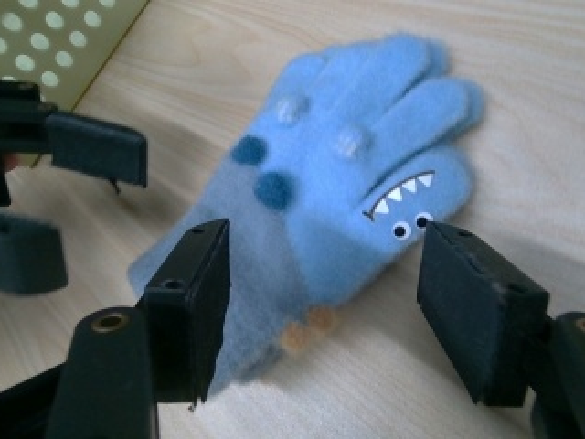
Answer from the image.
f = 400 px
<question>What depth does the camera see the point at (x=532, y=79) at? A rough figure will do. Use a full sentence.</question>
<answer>The point at (x=532, y=79) is at a depth of 13 cm.</answer>
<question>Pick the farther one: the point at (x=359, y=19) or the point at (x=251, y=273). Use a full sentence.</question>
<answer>For the point at (x=359, y=19) versus the point at (x=251, y=273), the deeper object is the point at (x=359, y=19).</answer>
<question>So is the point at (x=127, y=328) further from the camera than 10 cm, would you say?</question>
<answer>no</answer>
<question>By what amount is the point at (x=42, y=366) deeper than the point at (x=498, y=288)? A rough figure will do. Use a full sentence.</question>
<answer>The point at (x=42, y=366) is farther from the camera than the point at (x=498, y=288) by 13 cm.</answer>
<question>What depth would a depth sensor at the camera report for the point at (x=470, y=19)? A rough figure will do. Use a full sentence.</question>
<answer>The point at (x=470, y=19) lies at roughly 15 cm from the camera.</answer>
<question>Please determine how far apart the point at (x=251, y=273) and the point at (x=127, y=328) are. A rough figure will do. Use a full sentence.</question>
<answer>Going straight from the point at (x=251, y=273) to the point at (x=127, y=328) covers 7 cm.</answer>
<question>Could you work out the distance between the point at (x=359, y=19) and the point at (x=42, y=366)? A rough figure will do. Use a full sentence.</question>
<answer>Measured in 3D, the distance from the point at (x=359, y=19) to the point at (x=42, y=366) is 22 cm.</answer>
